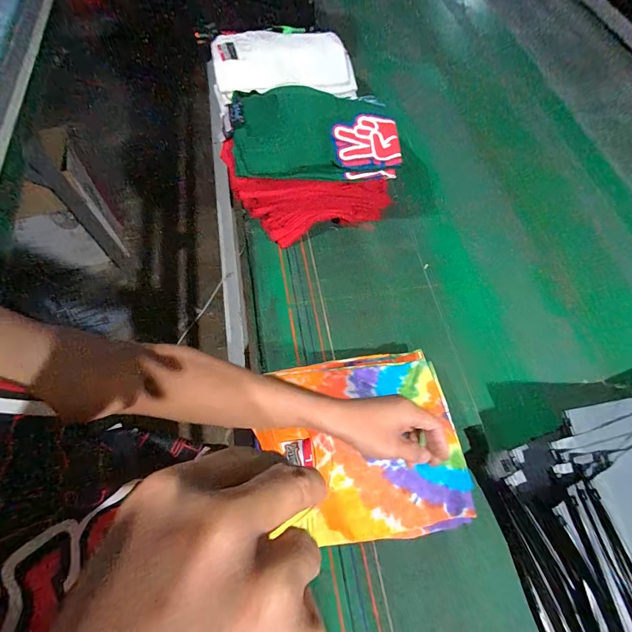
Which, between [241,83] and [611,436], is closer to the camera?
[611,436]

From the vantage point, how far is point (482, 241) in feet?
2.572

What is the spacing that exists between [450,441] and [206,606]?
430 millimetres

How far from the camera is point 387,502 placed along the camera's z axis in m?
0.436

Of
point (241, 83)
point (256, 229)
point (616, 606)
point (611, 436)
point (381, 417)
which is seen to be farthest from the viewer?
point (241, 83)

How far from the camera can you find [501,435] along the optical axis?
541 millimetres

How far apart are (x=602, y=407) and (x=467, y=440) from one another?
191 mm

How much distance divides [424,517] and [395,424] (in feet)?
0.538

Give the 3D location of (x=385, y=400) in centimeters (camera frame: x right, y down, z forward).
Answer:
(7.5, 9.3, 37.5)

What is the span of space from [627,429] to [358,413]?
426 millimetres

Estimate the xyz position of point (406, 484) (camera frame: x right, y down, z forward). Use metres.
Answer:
(0.116, 0.214, 0.438)

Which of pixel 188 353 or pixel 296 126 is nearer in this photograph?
pixel 188 353

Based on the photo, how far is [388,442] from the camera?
0.354 meters

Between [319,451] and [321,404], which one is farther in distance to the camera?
[319,451]

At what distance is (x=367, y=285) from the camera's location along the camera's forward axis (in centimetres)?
74.6

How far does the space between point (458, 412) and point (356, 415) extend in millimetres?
302

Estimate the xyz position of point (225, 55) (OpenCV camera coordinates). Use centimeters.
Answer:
(-19.8, -57.0, 75.2)

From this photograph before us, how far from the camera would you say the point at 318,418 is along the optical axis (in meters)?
0.365

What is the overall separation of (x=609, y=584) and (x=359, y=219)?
66.6cm

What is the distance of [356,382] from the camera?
514mm

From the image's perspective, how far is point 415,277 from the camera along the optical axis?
0.761 metres

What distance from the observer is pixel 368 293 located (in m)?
0.741

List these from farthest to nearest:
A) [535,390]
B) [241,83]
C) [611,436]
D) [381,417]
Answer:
[241,83] → [535,390] → [611,436] → [381,417]
